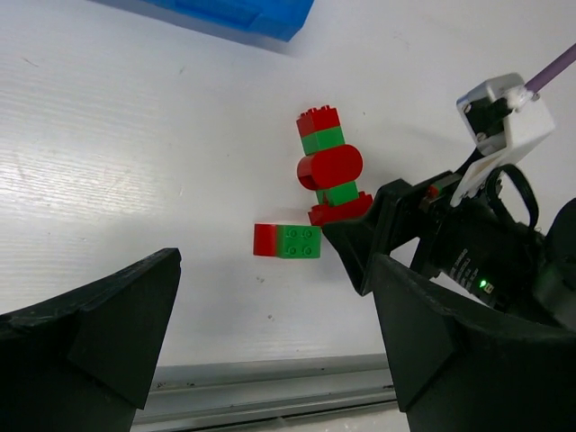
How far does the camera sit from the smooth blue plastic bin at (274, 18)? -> The camera is 30.6 centimetres from the smooth blue plastic bin at (274, 18).
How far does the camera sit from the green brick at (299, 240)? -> The camera is 33.4 centimetres from the green brick at (299, 240).
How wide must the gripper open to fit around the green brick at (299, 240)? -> 3.0 centimetres, roughly.
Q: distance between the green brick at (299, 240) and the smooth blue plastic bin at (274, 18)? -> ~19.8 centimetres
